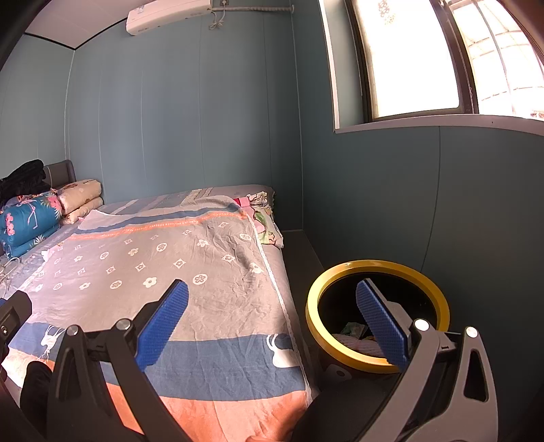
Compared with the yellow-rimmed bin at column 340, row 303, is the spot at column 210, row 248 farther from the camera? Reply YES or NO.
=> YES.
How far is the spot at column 210, row 248 located from the yellow-rimmed bin at column 340, row 303?
=> Somewhere around 43.7 cm.
How far is the spot at column 392, row 178 from where the picture was taken?
=> I'd say 54.7 cm.
Which has the larger distance to the camera, the spot at column 390, row 199 or the spot at column 376, row 217?
=> The spot at column 376, row 217 is further away.
Tell me the distance from the viewpoint to the spot at column 231, row 151.
=> Roughly 171.6 cm from the viewpoint.
Is the gap between the camera and the spot at column 159, row 209 smaller than 66 cm? Reply YES or NO.
=> NO.
What's the 3D distance the spot at column 236, row 46 to the spot at column 159, row 209?
=> I get 157.0 cm.
